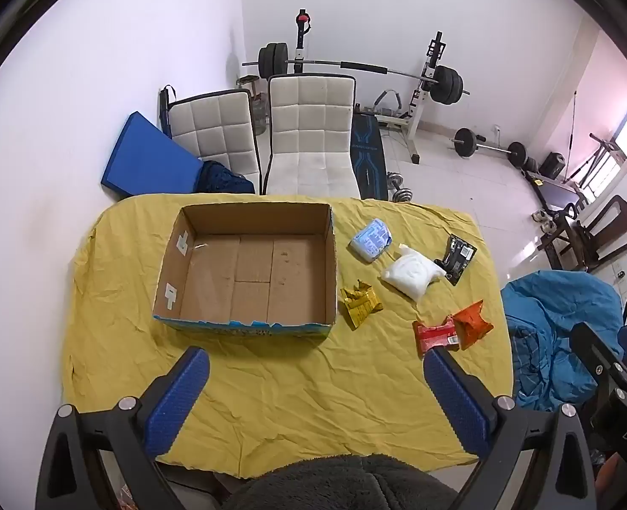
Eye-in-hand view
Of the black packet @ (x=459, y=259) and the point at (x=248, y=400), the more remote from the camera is the black packet @ (x=459, y=259).
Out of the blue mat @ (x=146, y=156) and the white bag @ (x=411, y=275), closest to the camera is the white bag.
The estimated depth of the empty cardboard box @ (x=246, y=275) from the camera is 56.7 cm.
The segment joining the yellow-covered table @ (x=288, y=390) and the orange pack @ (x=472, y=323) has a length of 42.0 cm.
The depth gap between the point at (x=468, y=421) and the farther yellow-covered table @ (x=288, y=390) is 38.3 cm.
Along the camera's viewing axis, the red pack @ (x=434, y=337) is 49.2 cm out.
